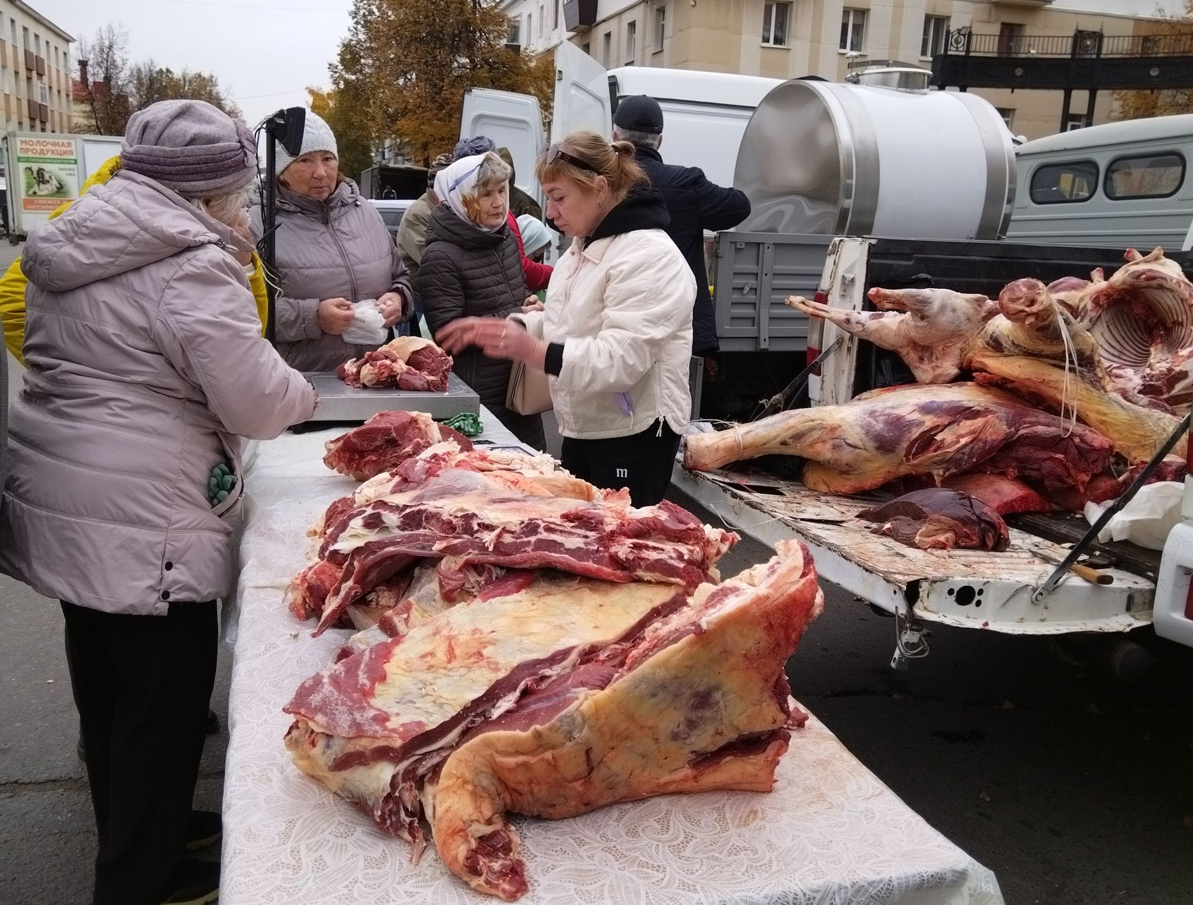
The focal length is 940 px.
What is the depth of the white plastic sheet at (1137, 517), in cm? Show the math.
Edge pixels: (1084, 514), (1180, 514)
Physical size ≈ 28.8 cm
Size in pixels = 1180 - 1084 = 96 px
Depth = focal length * physical size / size in pixels = 940 * 28.8 / 96 = 282.0 cm
